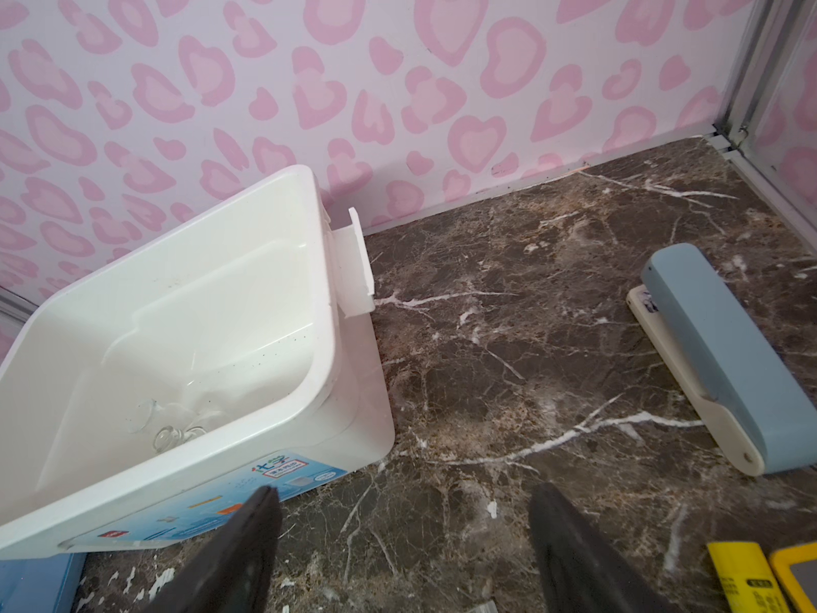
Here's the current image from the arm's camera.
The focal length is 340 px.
**Suppose the blue stapler gets nudged to the right in the picture; would it end up more centred?**
No

**If a printed copy of the photo were rotated by 180 degrees once, where would the blue stapler be, right or left?**
Left

